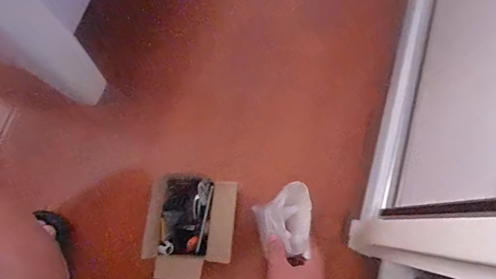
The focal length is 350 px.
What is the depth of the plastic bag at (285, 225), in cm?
53.7
